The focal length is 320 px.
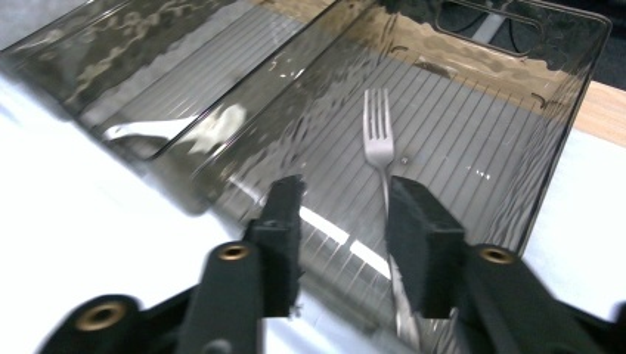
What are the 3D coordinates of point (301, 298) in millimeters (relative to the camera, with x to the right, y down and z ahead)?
(-7, 79, 207)

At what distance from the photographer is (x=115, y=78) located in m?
0.314

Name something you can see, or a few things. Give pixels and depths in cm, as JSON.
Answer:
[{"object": "silver fork", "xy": [378, 140], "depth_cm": 26.4}]

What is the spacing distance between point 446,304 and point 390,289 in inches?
5.50

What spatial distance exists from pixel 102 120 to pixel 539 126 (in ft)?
1.246

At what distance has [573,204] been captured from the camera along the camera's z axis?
227mm

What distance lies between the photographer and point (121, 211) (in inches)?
9.77

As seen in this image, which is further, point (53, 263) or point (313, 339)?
point (53, 263)

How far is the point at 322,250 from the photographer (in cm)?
22.2

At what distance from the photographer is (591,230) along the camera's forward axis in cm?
21.7

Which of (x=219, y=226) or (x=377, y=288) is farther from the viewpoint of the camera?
(x=219, y=226)

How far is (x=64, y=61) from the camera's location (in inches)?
10.76

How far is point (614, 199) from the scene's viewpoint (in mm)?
226

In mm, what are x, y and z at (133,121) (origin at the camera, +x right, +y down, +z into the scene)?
(-167, -51, 298)

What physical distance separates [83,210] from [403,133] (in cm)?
26.5

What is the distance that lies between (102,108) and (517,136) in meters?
0.375

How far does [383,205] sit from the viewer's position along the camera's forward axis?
0.776 feet

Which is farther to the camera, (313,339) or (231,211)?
(231,211)
